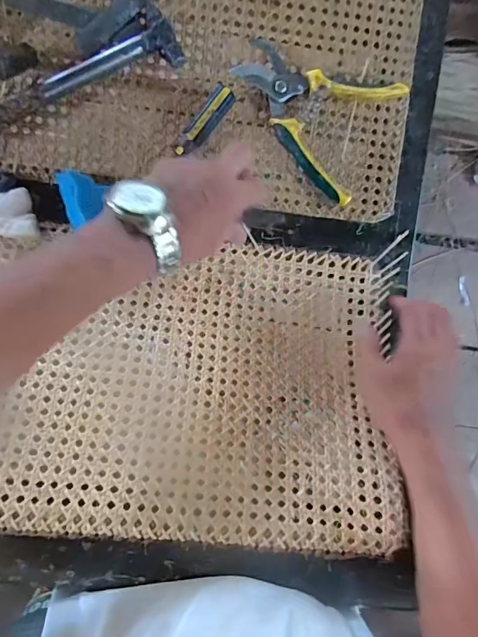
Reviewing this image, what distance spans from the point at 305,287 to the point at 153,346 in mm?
181

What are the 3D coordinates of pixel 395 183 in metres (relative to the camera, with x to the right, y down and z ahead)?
(0.179, -0.154, 0.460)

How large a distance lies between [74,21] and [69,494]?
47.7 centimetres

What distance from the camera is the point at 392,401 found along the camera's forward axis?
0.356 meters

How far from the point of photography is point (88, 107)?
1.437ft

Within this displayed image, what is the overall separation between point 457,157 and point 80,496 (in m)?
1.327

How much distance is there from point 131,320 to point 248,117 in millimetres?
258

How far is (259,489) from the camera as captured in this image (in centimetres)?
36.7

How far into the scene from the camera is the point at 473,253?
4.188 ft

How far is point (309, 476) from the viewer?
377mm

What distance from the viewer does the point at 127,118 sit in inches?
17.32

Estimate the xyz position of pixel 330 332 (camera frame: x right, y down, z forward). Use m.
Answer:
(0.102, 0.016, 0.446)

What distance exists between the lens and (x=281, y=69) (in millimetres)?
441

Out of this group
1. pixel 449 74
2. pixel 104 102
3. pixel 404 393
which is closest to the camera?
pixel 404 393

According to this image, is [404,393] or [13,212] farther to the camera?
[13,212]

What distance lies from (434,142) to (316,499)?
1158mm

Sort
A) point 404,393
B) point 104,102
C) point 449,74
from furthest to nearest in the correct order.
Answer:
1. point 449,74
2. point 104,102
3. point 404,393

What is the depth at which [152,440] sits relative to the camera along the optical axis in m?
0.377

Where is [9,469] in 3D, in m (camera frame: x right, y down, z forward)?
(-0.202, 0.134, 0.354)

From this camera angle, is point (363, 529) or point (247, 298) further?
point (247, 298)

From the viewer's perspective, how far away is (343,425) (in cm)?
40.3

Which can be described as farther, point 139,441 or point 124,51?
point 124,51

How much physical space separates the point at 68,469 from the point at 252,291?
0.822 feet
